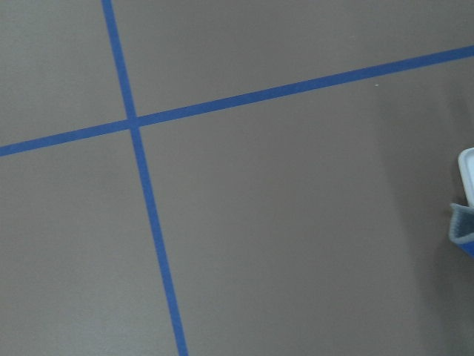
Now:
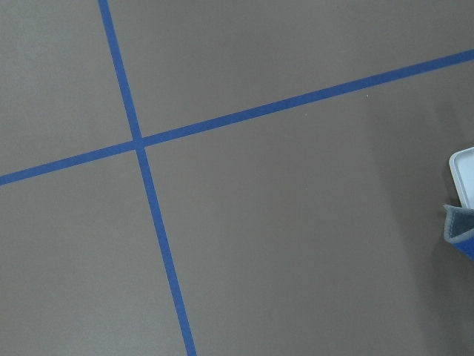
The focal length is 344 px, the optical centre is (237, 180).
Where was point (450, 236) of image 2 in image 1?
[456, 236]
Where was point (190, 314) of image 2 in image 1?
[180, 304]
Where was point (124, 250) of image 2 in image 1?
[114, 234]
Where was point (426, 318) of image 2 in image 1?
[424, 319]
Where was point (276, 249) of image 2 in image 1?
[273, 241]
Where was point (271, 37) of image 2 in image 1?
[279, 16]
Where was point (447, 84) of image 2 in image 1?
[462, 77]
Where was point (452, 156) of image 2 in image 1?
[462, 152]
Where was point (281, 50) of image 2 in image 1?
[289, 31]
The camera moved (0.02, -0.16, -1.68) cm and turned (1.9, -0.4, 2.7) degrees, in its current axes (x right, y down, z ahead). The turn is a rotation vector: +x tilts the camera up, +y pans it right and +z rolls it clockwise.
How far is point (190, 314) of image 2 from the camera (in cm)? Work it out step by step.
Match in image 1: (180, 304)
Lens distortion: small
Corrected for the turn = (180, 304) rotated by (-1.9, 0.4, -2.7) degrees = (188, 319)
Shift in y = 319 - 314 = 5 px, too small to triangulate
Depth by eye ~ 36.9 cm
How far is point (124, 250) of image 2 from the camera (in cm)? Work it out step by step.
Match in image 1: (114, 234)
Lens distortion: small
Corrected for the turn = (114, 234) rotated by (-1.9, 0.4, -2.7) degrees = (119, 251)
Shift in x = 119 - 124 = -5 px, too small to triangulate
Depth by eye ~ 37.3 cm
